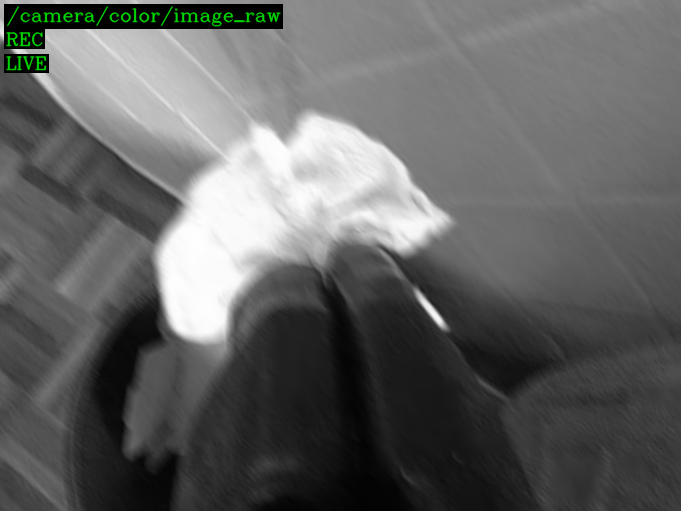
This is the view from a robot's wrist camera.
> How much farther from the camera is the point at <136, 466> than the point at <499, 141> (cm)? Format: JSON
{"value_cm": 21.2}
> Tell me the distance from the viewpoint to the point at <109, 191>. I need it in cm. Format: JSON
{"value_cm": 78.9}
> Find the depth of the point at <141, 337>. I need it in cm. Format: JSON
{"value_cm": 43.9}
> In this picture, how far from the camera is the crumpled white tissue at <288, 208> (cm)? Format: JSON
{"value_cm": 10.7}
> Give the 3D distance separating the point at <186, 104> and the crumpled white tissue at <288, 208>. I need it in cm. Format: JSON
{"value_cm": 33.8}
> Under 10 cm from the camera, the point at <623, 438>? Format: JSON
{"value": false}
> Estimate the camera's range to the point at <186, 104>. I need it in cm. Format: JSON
{"value_cm": 41.3}
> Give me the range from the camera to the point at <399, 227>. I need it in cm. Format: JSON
{"value_cm": 11.8}
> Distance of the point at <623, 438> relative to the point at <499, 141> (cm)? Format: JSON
{"value_cm": 12.7}
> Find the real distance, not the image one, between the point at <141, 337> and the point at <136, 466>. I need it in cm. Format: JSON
{"value_cm": 11.0}
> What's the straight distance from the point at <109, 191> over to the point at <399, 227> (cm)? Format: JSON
{"value_cm": 75.4}
